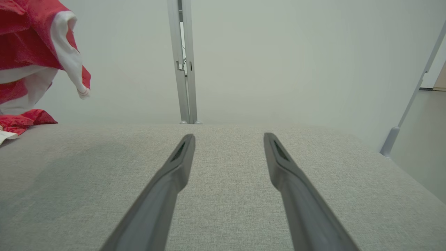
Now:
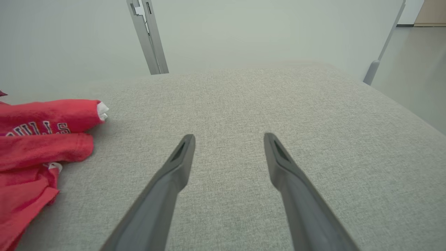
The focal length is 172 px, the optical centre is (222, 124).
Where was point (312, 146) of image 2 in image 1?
hidden
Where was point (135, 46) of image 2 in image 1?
[173, 95]
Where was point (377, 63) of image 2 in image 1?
[397, 130]
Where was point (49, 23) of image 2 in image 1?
[106, 68]
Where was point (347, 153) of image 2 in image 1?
[370, 239]
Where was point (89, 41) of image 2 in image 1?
[135, 86]
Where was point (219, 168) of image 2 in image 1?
[250, 238]
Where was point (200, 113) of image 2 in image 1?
[232, 175]
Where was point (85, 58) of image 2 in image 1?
[128, 99]
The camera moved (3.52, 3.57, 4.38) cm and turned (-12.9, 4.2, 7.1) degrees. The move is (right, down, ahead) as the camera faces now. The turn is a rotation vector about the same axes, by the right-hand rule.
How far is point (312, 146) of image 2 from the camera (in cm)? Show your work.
In image 1: hidden, so can't triangulate
Depth by eye ~ 21.3 cm
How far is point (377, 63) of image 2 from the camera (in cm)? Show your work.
In image 1: (397, 130)
Lens distortion: too large to triangulate
Depth by eye ~ 79.2 cm
